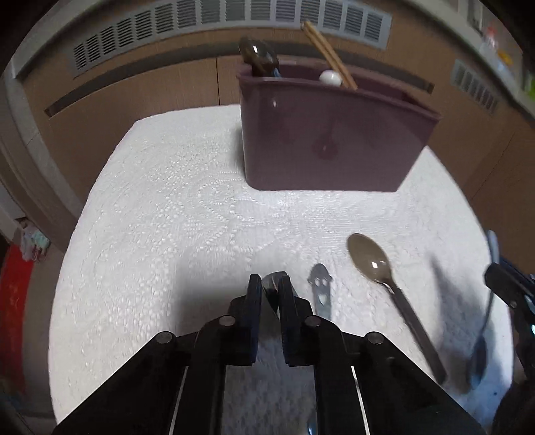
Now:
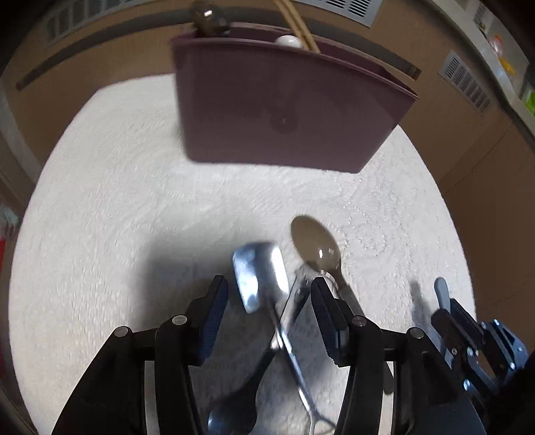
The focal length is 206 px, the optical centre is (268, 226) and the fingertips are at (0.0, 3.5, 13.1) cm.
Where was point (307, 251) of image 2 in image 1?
[363, 263]
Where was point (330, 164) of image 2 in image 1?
[373, 186]
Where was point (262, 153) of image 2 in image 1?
[315, 179]
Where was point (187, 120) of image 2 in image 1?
[248, 152]
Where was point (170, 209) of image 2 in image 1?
[242, 232]
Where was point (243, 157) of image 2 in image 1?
[299, 184]
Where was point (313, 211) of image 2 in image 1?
[365, 229]
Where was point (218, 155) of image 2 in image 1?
[277, 182]
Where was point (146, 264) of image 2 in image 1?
[223, 282]
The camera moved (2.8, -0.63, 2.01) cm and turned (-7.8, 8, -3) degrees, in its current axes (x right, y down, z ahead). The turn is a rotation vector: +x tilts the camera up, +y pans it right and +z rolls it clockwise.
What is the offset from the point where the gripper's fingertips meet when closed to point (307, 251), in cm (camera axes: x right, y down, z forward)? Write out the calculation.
Same point in image 1: (363, 263)
Lens distortion: too large to triangulate
Depth by eye ≈ 14.0 cm
Right of the camera = (x − centre x) × depth ÷ focal length = (307 − 268) × 14.0 ÷ 206 = 2.7 cm
Down from the camera = (y − centre y) × depth ÷ focal length = (251 − 226) × 14.0 ÷ 206 = 1.7 cm
Offset = (right, down, depth) − fingertips = (2.7, 1.7, 14.0) − (0.0, 3.5, 13.1) = (2.7, -1.8, 0.9) cm
Between the fingers? maybe
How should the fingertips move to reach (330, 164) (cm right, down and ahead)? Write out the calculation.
Same point in image 1: (373, 186)
Lens distortion: too large to triangulate
Depth by eye ≈ 17.7 cm
Right of the camera ≈ 5.7 cm
Down from the camera ≈ -5.6 cm
Offset = (right, down, depth) − fingertips = (5.7, -5.6, 17.7) − (0.0, 3.5, 13.1) = (5.7, -9.1, 4.6) cm
Between the fingers? no
